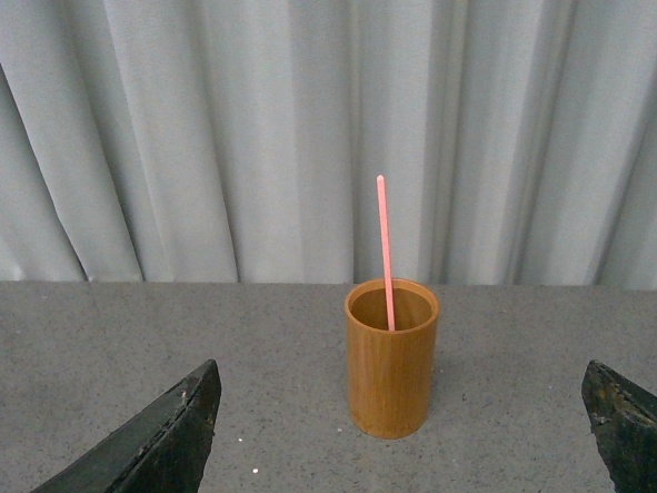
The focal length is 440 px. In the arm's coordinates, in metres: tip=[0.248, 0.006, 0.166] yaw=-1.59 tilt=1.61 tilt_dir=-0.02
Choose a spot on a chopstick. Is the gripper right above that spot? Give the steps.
Chopstick: pixel (385, 252)
Where the gripper would land: below the image
Offset right in the image ~ 0.015 m
Offset up in the image ~ 0.293 m
Image right, in the arm's axes = (cos(yaw), sin(yaw)) = (cos(-1.59), sin(-1.59)) = (-0.019, -1.000)
Image up, in the arm's axes = (-sin(yaw), cos(yaw)) = (1.000, -0.019)
Move = offset right * image right + offset up * image up = 0.015 * (-0.019, -1.000) + 0.293 * (1.000, -0.019) = (0.293, -0.021) m
Goal = tip + move = (0.248, 0.006) + (0.293, -0.021) = (0.541, -0.015) m
Distance to move = sqrt(0.293**2 + (-0.021)**2) = 0.294 m
Lined up (within 0.02 m)? 0.294 >= 0.02, so no
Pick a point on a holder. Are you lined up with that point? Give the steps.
Holder: pixel (391, 358)
Where the gripper would land: below the image
Offset right in the image ~ 0.016 m
Offset up in the image ~ 0.210 m
Image right, in the arm's axes = (cos(yaw), sin(yaw)) = (cos(-1.59), sin(-1.59)) = (-0.019, -1.000)
Image up, in the arm's axes = (-sin(yaw), cos(yaw)) = (1.000, -0.019)
Move = offset right * image right + offset up * image up = 0.016 * (-0.019, -1.000) + 0.210 * (1.000, -0.019) = (0.210, -0.020) m
Goal = tip + move = (0.248, 0.006) + (0.210, -0.020) = (0.458, -0.014) m
Distance to move = sqrt(0.210**2 + (-0.020)**2) = 0.211 m
Lined up (within 0.02 m)? 0.211 >= 0.02, so no
